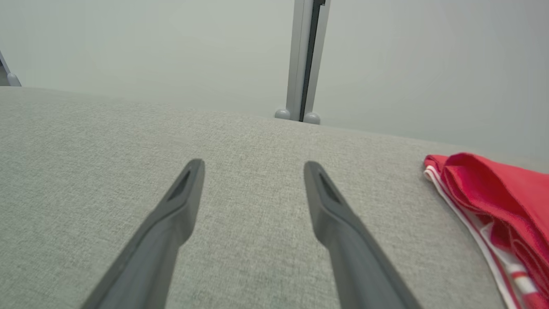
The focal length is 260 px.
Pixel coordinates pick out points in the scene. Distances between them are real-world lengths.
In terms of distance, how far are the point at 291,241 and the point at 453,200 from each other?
13.9 cm

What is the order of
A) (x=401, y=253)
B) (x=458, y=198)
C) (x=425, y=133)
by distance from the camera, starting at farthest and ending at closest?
1. (x=425, y=133)
2. (x=458, y=198)
3. (x=401, y=253)

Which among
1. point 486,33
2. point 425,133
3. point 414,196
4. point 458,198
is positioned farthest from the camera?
point 425,133

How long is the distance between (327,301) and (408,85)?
19.72 inches

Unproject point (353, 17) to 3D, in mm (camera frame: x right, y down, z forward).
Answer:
(146, -255, 476)

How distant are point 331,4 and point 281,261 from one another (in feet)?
1.570

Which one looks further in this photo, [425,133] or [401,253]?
[425,133]

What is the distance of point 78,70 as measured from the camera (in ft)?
2.292

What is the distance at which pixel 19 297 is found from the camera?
0.405 feet

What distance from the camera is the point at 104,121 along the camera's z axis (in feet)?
0.966

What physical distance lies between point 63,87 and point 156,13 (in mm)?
470

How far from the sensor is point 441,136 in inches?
22.04

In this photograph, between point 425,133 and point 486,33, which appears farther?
point 425,133

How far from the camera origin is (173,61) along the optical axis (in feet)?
1.997

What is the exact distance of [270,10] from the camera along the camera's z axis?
0.497m

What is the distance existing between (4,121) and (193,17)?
39.8 centimetres

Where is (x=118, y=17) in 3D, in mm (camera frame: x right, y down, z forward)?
(-376, -333, 576)

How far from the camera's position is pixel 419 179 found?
0.770ft

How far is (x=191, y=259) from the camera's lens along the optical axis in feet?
0.493

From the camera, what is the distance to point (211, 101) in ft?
2.120

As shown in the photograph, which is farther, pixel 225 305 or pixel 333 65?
pixel 333 65

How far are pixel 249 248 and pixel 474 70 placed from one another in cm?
54.1

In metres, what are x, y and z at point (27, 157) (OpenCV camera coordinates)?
(-0.237, 0.003, 0.220)
